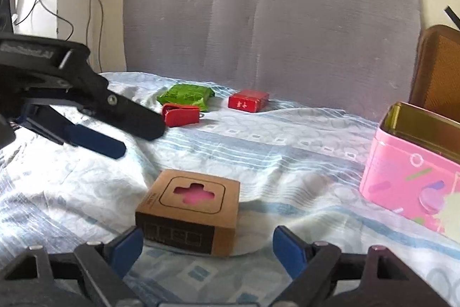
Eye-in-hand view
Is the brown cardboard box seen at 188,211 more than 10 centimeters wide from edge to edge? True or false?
false
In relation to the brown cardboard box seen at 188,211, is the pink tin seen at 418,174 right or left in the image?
right
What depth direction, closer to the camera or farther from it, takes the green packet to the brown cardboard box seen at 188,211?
closer
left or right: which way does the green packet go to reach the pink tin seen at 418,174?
right
